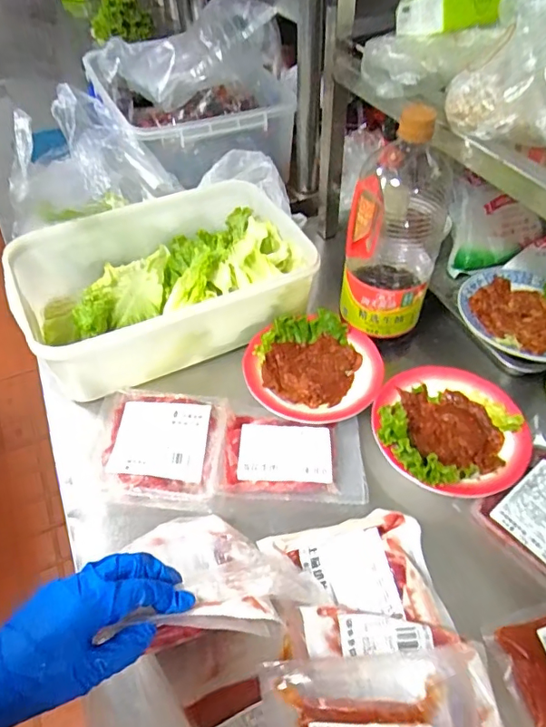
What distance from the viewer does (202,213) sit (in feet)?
2.413

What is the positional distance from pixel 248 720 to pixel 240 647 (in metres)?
0.056

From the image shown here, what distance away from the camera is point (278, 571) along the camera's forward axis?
1.412ft

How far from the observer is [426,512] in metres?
0.518

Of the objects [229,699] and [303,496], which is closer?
[229,699]

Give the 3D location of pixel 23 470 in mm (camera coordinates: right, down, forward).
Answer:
(-666, 284, 1361)

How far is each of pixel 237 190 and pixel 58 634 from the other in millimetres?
593

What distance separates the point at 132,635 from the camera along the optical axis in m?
0.342

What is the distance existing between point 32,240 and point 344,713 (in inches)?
24.07

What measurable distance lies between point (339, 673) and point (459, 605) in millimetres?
169

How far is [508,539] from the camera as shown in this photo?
0.499 m

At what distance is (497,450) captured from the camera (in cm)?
56.0

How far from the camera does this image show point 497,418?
1.895 feet

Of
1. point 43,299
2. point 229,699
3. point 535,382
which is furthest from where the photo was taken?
point 43,299

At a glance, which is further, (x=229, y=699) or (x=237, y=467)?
(x=237, y=467)

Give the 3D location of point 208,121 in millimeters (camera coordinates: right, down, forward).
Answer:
(-97, -361, 762)

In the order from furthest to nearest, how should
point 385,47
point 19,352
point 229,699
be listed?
point 19,352 > point 385,47 > point 229,699

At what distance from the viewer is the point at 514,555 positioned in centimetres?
48.8

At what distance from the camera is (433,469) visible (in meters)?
0.514

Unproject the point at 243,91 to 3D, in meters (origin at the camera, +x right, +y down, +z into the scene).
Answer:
(-0.049, -0.455, 0.853)

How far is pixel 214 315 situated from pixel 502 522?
37.7cm

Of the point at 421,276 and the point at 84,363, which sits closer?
the point at 84,363

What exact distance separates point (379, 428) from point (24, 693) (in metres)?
0.388
